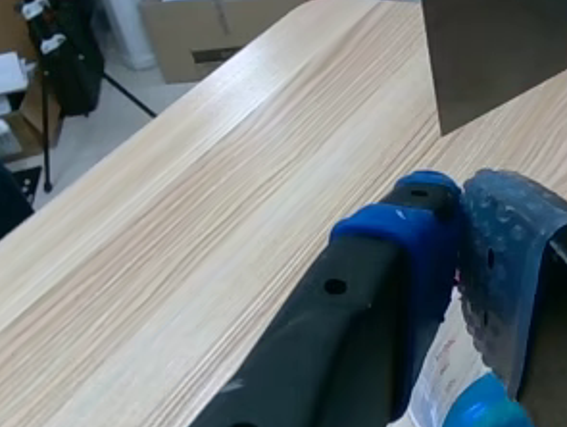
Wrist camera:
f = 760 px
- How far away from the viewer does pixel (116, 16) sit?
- 2.40 m.
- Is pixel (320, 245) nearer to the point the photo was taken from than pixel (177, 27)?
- Yes.
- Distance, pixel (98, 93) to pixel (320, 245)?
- 1.95 m.
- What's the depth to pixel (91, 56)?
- 2.24 m.
